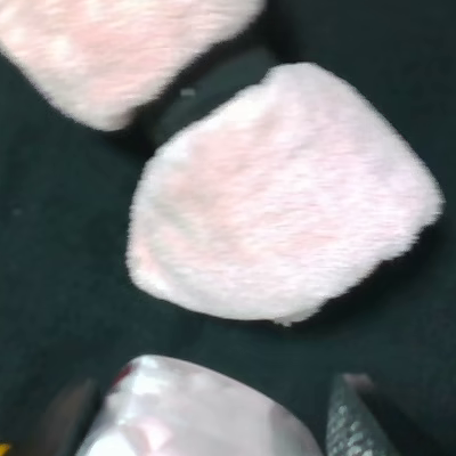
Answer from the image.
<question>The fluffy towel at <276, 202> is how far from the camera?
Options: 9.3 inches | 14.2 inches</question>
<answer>9.3 inches</answer>
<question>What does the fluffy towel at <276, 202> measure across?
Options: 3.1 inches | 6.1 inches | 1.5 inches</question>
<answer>3.1 inches</answer>
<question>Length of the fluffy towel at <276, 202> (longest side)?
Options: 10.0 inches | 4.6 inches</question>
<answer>4.6 inches</answer>
